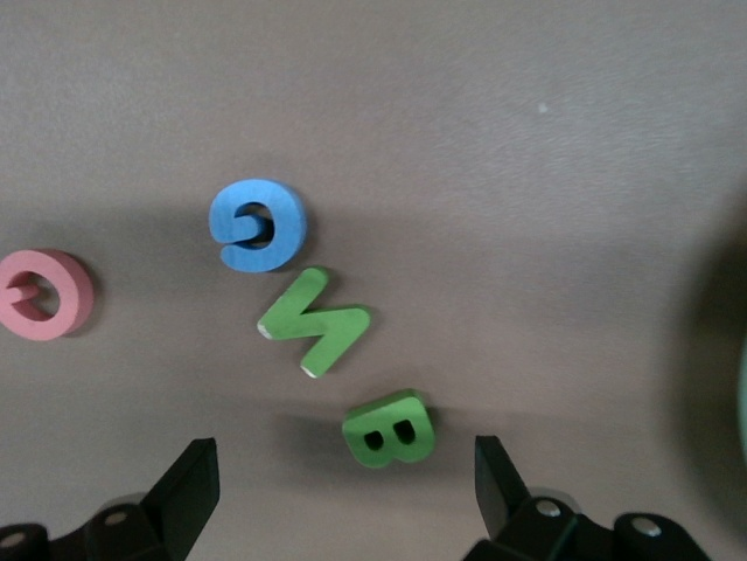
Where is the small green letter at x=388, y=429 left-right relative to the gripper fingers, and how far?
0.6 inches to the right

